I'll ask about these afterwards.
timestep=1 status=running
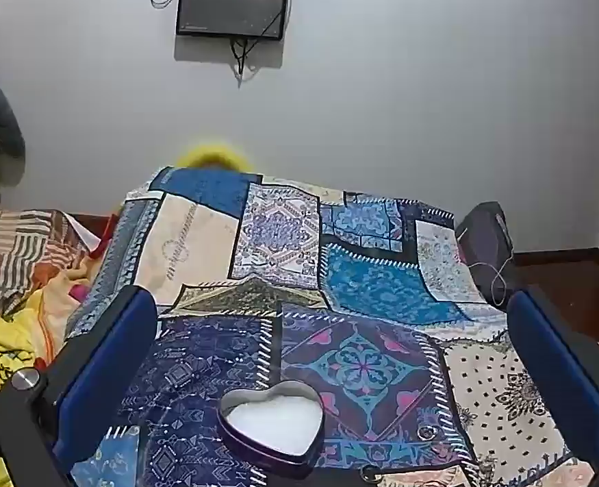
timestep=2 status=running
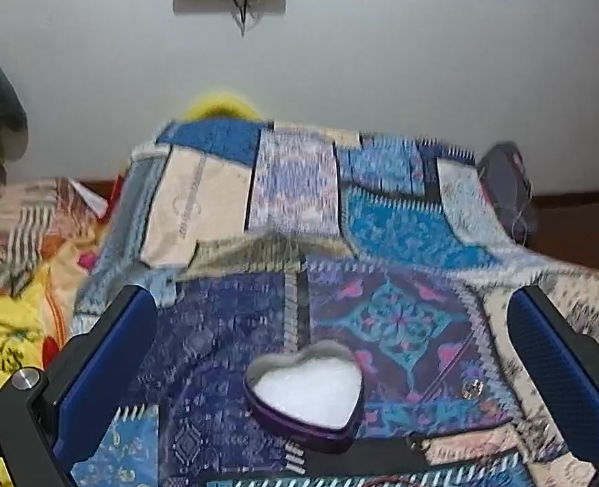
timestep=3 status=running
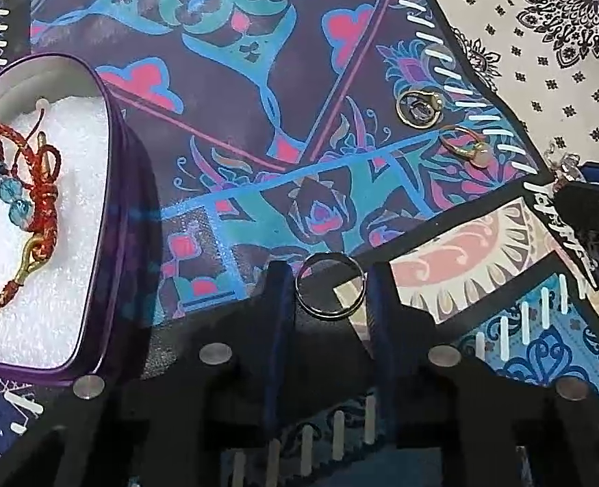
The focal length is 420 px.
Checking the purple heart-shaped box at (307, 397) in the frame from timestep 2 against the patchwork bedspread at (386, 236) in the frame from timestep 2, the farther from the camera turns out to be the patchwork bedspread.
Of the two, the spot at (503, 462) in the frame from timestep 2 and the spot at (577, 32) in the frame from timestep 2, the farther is the spot at (577, 32) in the frame from timestep 2.
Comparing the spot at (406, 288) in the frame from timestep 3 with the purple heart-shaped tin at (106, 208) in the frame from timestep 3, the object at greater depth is the spot at (406, 288) in the frame from timestep 3.
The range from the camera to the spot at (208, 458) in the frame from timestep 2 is 0.30 meters.
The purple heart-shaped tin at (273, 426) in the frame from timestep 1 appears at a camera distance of 0.36 meters.
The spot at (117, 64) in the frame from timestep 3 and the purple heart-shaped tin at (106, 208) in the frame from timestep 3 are 0.09 meters apart.
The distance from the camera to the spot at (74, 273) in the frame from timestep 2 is 0.60 meters.
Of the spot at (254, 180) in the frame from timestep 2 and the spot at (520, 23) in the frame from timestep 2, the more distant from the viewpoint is the spot at (520, 23) in the frame from timestep 2.
